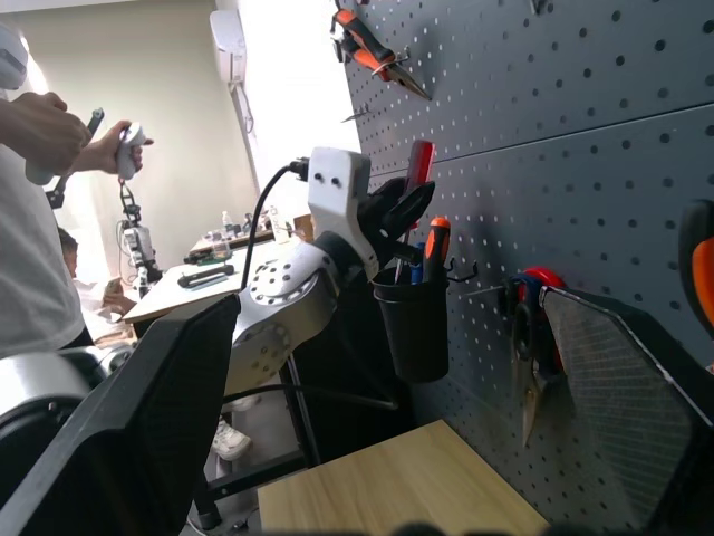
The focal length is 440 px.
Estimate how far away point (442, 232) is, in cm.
45.0
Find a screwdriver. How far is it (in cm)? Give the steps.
Location: (440, 233)
Edges: (431, 280), (441, 216)
Span in the image = √((441 - 431)² + (280 - 216)²) = 65 px
Actual span ≈ 6.7 cm
Distance = focal length × actual span / span in the image = 440 × 6.7 / 65 = 45.4 cm
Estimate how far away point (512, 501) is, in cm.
48.2
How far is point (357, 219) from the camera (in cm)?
35.3
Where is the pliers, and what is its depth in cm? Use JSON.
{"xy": [360, 45], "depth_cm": 50.3}
